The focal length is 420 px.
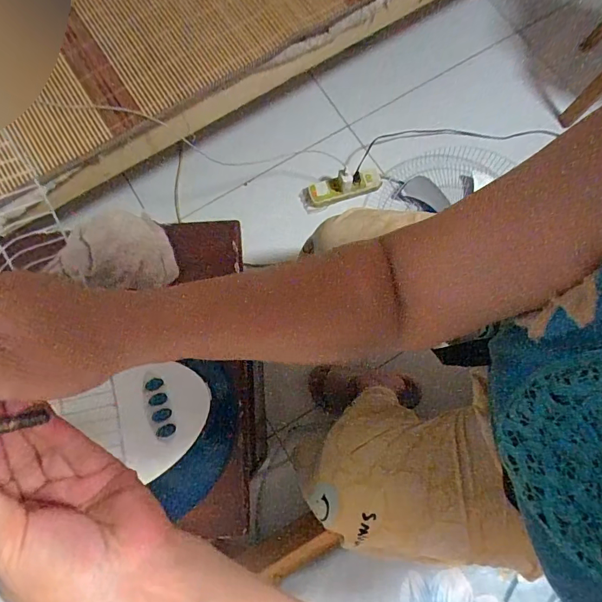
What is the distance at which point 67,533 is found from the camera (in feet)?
0.627

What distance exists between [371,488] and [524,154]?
964mm

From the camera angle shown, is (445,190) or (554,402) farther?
(445,190)

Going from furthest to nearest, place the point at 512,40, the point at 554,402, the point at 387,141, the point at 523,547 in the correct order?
the point at 512,40 → the point at 387,141 → the point at 523,547 → the point at 554,402

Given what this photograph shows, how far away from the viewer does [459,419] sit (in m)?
0.523

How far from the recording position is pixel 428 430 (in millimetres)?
531

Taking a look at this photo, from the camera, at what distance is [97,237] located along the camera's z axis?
0.501 metres

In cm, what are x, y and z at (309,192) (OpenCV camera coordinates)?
(2.2, -26.4, 101.4)

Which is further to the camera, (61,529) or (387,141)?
(387,141)

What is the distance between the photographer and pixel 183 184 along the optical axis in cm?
106.4

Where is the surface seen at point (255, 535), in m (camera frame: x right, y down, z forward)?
(-0.064, 0.330, 0.585)

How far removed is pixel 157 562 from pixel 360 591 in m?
0.471

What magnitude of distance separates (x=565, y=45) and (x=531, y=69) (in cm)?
13.7

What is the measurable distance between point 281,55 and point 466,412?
0.665 meters

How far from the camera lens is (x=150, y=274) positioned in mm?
514

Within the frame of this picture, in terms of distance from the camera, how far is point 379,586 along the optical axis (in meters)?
0.561

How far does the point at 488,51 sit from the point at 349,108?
48.8 cm

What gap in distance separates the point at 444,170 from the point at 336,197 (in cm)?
29.3

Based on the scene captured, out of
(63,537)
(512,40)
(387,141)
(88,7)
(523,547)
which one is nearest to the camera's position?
(63,537)

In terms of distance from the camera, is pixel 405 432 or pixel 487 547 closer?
pixel 487 547

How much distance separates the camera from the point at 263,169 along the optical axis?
3.392 feet

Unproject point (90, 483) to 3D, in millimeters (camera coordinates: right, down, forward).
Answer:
(-117, 101, 230)

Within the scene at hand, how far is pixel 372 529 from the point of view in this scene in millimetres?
487
